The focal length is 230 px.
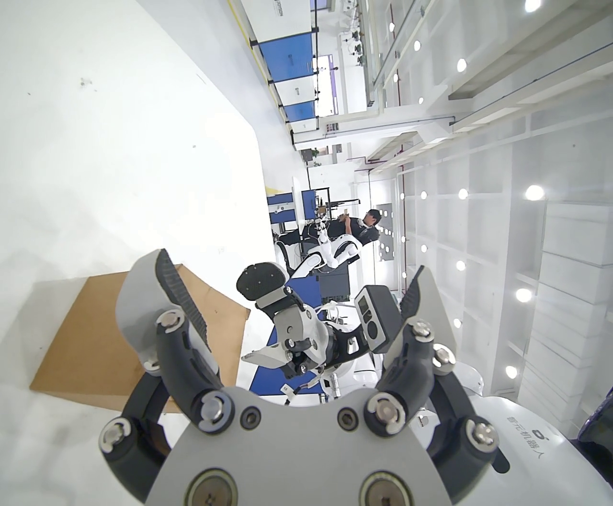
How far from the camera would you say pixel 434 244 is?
18.555 feet

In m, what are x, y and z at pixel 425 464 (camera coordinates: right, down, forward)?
(0.029, 0.047, 0.049)

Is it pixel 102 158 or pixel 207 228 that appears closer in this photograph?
pixel 102 158

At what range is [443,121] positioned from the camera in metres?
4.413

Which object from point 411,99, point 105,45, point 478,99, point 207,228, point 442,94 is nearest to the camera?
point 105,45

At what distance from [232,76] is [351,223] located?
2.210m

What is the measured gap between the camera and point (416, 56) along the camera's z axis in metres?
4.725

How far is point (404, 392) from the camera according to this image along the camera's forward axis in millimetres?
63

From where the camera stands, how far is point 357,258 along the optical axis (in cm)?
276.3

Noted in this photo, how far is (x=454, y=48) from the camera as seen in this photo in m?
3.691

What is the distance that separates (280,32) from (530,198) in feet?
15.471

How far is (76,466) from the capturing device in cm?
13.5

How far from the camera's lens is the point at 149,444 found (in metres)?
0.064

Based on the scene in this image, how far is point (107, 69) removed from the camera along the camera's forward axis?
194 millimetres

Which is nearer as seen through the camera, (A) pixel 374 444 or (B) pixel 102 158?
(A) pixel 374 444

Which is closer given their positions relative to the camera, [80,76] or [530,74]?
[80,76]

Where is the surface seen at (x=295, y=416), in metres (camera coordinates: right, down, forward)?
(-0.001, 0.042, 0.060)

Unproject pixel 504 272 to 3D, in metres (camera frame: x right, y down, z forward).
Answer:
(3.660, 0.244, 3.898)

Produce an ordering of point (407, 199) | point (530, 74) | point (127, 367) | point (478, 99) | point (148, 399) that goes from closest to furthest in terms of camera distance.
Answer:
point (148, 399)
point (127, 367)
point (530, 74)
point (478, 99)
point (407, 199)

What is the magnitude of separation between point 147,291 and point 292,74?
5409mm

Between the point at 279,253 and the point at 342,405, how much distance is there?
8.810 ft

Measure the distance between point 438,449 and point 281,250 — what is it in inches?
108.78

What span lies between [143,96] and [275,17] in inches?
169.78
